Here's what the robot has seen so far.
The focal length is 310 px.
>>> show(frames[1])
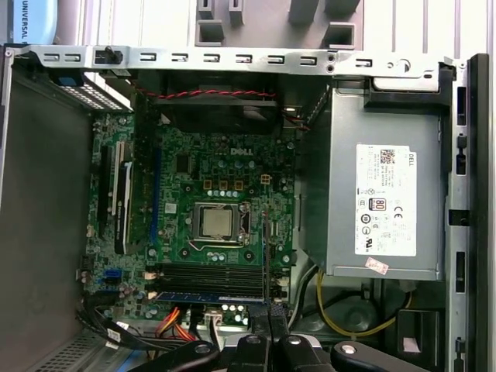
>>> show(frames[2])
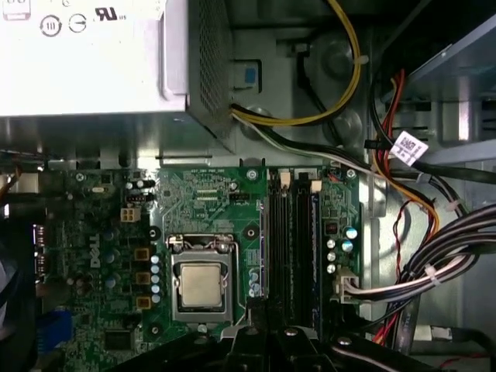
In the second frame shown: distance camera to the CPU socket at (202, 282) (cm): 23
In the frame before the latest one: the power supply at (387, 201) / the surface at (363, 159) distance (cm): 3
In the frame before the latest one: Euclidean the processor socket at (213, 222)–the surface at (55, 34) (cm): 29
